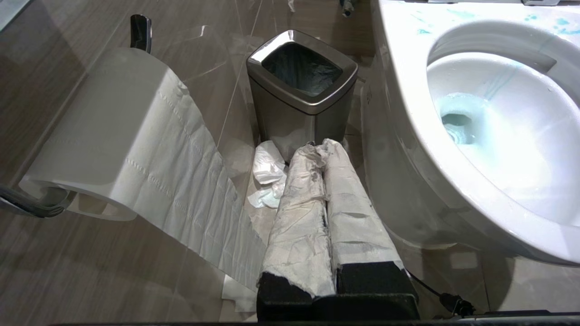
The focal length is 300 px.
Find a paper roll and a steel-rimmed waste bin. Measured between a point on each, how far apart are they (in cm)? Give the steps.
Paper roll: at (129, 154), depth ≈ 16.7 cm
Steel-rimmed waste bin: at (301, 73), depth ≈ 74.8 cm
Gap across the image ≈ 25.5 cm
Depth gap = 74.8 - 16.7 = 58.1 cm
Distance = √(gap across the image² + depth gap²) = √(25.5² + 58.1²) = 63.4 cm
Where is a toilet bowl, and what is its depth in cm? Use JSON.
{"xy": [470, 95], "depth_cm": 62.5}
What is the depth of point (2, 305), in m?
0.190
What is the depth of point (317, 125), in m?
0.650
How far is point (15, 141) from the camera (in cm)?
19.6
